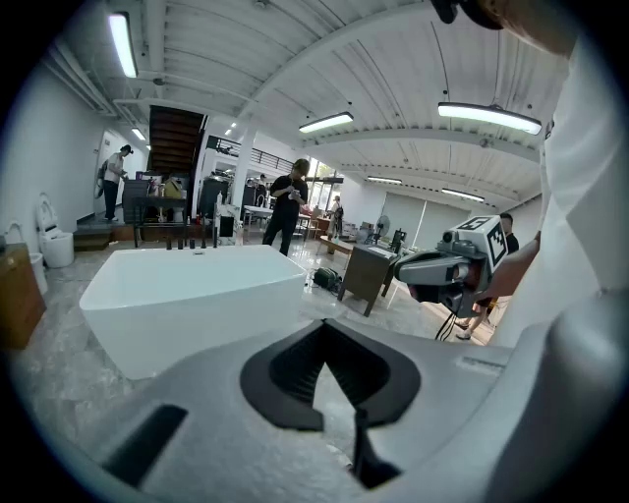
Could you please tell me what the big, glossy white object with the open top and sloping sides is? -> It is a freestanding bathtub.
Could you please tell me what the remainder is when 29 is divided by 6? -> The remainder is 5.
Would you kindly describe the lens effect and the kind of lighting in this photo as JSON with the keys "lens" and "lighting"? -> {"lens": "wide-angle fisheye with dark corners", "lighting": "bright, with ceiling lights switched on"}
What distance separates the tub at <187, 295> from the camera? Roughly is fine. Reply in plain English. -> Estimated at 60 cm.
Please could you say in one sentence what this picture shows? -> A fisheye view from a gripper shows a bright workshop-like room with a white bathtub, a few people, furniture and another gripper device with a black-and-white marker on it.
